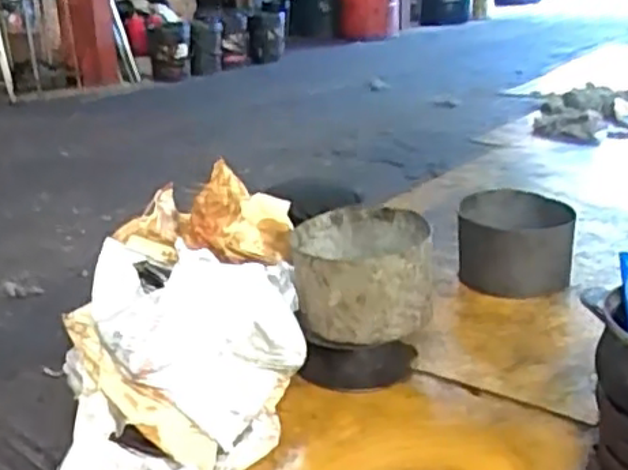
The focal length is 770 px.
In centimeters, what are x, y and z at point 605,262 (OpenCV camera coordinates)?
(76.9, 7.3, 209.3)

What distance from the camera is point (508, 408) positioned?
57.83 inches

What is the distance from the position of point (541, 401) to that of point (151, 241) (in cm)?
85.0

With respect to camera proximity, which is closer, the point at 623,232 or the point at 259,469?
the point at 259,469

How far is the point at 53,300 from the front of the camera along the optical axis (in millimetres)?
1986

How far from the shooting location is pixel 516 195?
207.2 cm

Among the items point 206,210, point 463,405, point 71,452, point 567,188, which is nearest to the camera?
point 71,452

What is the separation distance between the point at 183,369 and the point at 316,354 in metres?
0.354

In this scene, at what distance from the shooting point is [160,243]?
1.640 m

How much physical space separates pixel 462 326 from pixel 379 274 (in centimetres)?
43.3

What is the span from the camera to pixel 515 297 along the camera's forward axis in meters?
1.893

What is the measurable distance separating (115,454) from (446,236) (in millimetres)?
1453

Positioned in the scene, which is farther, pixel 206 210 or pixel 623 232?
pixel 623 232

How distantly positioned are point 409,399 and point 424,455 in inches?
6.14

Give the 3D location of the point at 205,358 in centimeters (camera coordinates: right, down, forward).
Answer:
(-20.0, 22.7, 140.6)

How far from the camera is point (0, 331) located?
6.321 ft

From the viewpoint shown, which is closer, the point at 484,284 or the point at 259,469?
the point at 259,469

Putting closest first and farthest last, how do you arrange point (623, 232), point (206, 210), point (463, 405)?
point (463, 405)
point (206, 210)
point (623, 232)

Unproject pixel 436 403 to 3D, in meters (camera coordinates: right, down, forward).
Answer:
(0.236, 0.327, 1.511)

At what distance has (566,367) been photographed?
1573 millimetres

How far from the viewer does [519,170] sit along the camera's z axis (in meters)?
2.834

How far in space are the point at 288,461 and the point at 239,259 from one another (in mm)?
447

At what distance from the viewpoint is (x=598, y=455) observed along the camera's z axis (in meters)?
1.199
